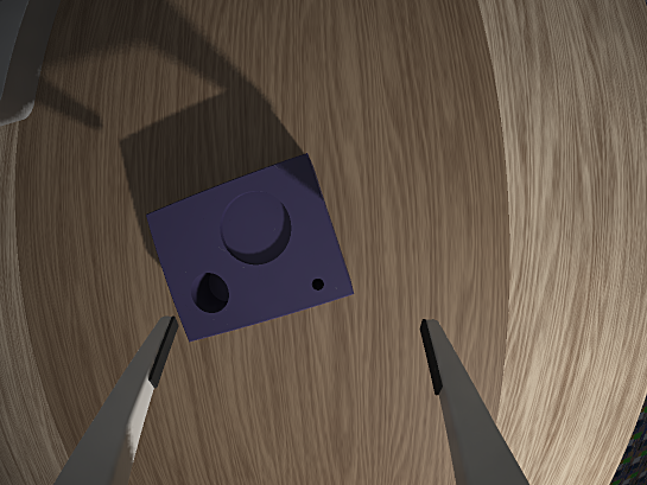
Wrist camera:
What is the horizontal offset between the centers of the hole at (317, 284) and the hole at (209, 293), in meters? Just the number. 0.05
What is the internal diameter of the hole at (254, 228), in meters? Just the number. 0.03
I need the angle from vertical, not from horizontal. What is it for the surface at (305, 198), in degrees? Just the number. 90
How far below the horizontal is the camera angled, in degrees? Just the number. 85
